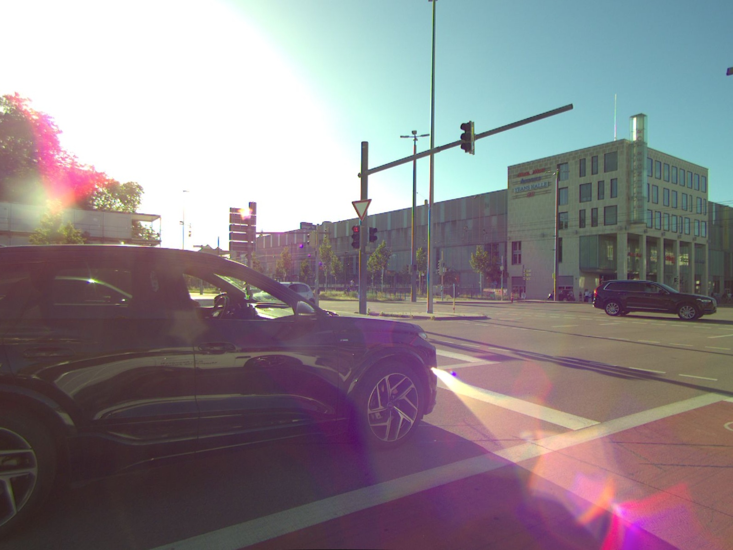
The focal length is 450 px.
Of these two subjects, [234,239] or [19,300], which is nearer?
[19,300]

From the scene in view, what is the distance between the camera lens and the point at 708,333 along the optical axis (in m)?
13.8

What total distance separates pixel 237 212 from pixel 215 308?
2913 centimetres

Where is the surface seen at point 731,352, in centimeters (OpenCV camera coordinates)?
(763, 157, 991)

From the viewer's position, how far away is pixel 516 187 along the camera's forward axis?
7368cm

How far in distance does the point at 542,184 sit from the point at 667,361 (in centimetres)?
6716

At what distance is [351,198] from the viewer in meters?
16.5

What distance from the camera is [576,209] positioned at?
219 feet

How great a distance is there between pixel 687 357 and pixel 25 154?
56380mm

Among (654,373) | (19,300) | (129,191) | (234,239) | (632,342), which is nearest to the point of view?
(19,300)

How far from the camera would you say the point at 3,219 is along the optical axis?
38.5 meters

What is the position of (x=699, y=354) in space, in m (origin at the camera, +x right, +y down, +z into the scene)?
(6.86, 1.57, 9.72)

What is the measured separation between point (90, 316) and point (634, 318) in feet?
68.6

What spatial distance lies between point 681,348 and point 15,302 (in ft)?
40.1

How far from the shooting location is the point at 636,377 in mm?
7230

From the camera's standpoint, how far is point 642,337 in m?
12.4

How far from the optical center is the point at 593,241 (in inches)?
2555

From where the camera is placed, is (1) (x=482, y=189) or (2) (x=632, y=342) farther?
(1) (x=482, y=189)

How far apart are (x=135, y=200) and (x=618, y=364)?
68927mm

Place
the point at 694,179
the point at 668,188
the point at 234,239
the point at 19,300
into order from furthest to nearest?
1. the point at 694,179
2. the point at 668,188
3. the point at 234,239
4. the point at 19,300

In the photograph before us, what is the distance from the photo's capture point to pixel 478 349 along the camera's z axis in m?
9.56

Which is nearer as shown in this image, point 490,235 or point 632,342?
point 632,342

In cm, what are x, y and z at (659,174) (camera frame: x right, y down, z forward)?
(4282, -1405, 6870)
